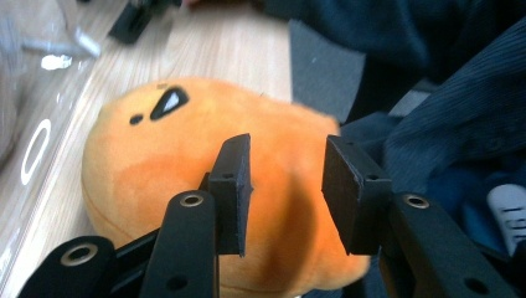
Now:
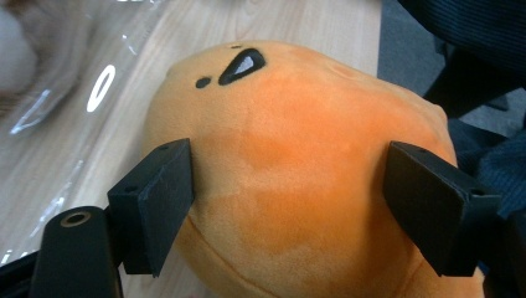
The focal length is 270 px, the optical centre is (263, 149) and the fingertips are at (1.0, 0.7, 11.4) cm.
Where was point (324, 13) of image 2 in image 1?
[237, 46]
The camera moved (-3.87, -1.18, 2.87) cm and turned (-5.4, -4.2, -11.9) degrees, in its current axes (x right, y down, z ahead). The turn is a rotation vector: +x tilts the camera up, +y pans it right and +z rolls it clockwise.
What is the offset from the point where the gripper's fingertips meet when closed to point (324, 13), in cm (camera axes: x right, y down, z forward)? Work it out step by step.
In image 1: (237, 46)
Lens distortion: small
With the camera's turn undone = (237, 46) rotated by (5.4, 4.2, 11.9) degrees = (281, 15)
Disparity in x = 281 - 324 = -43 px
Pixels from centre = 281 - 263 = 18 px
Depth = (focal length * move right - pixels from centre * move ahead) / disparity = (270 * (-3.87) - 18 * 2.87) / (-43) = (-1044.9 - 51.66) / (-43) = -1096.56 / (-43) = 25.5 cm
Right of the camera ~ 5.8 cm
Down from the camera ~ -13.0 cm
From the fingertips = (right, down, depth) - fingertips = (5.8, -13.0, 25.5) - (1.0, 0.7, 11.4) = (4.8, -13.7, 14.1) cm
Is that point where the fingertips would close? no
